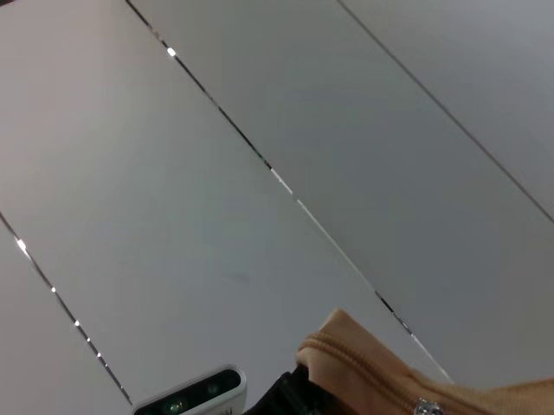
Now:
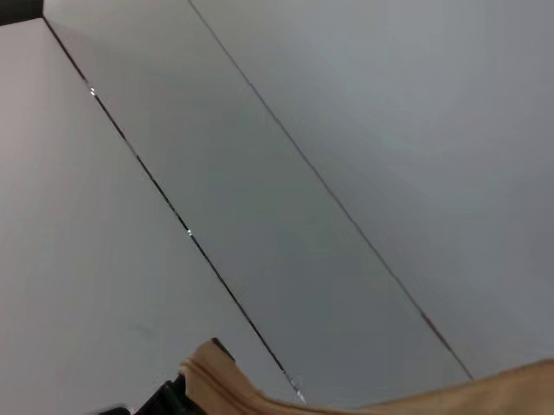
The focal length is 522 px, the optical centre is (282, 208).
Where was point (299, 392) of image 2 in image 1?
[413, 334]
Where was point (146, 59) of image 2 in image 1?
out of view
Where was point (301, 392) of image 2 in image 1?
[416, 334]
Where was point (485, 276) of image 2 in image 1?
out of view
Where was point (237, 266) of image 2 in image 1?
[331, 205]
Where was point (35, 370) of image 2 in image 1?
[141, 326]
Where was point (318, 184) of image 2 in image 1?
[419, 95]
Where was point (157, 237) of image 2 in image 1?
[243, 183]
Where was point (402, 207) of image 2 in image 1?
[532, 105]
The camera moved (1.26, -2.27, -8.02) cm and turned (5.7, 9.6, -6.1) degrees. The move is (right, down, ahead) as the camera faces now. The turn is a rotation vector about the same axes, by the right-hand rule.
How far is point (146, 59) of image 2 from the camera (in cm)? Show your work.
Match in image 1: out of view, so can't triangulate
Estimated depth ≈ 89.6 cm
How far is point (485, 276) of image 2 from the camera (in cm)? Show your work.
Match in image 1: out of view, so can't triangulate
Estimated depth ≈ 56.9 cm
